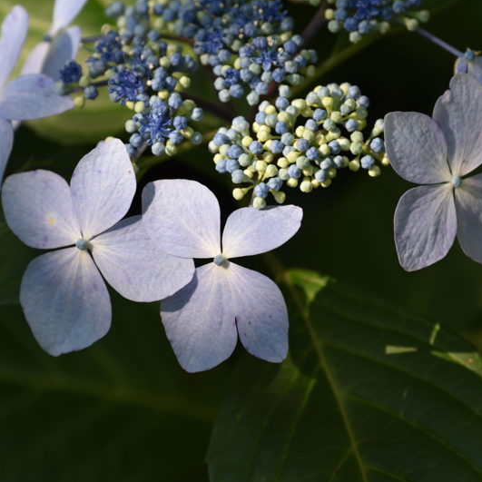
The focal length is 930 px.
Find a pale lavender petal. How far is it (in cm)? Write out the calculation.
Pixel: (64, 301)
Opposite edges: (54, 251), (74, 349)
Size in the image = sqrt((74 - 54)^2 + (349 - 251)^2) = 100 px
Real size: about 1.6 cm
Depth = focal length * real size / size in the image = 930 * 1.6 / 100 = 14.9 cm
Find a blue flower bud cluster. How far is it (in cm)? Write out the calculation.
Pixel: (299, 142)
Opposite edges: (215, 166), (380, 122)
Size in the image = sqrt((380 - 215)^2 + (166 - 122)^2) = 171 px
Real size: about 2.8 cm
Depth = focal length * real size / size in the image = 930 * 2.8 / 171 = 15.2 cm
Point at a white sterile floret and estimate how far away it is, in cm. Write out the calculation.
Pixel: (89, 251)
Opposite edges: (82, 160), (91, 344)
Size in the image = sqrt((91 - 82)^2 + (344 - 160)^2) = 184 px
Real size: about 3.0 cm
Depth = focal length * real size / size in the image = 930 * 3.0 / 184 = 15.2 cm
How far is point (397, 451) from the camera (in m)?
0.158
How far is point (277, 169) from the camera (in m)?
0.148
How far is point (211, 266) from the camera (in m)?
0.148
